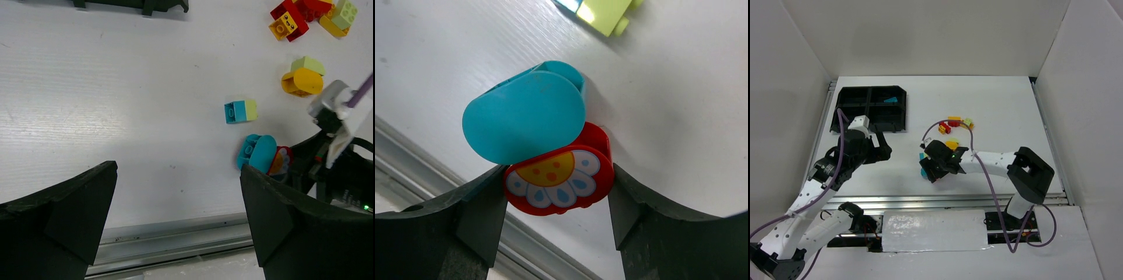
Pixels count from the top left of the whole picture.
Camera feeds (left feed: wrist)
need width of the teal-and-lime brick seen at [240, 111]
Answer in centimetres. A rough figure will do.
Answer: I'd put it at 3 centimetres.
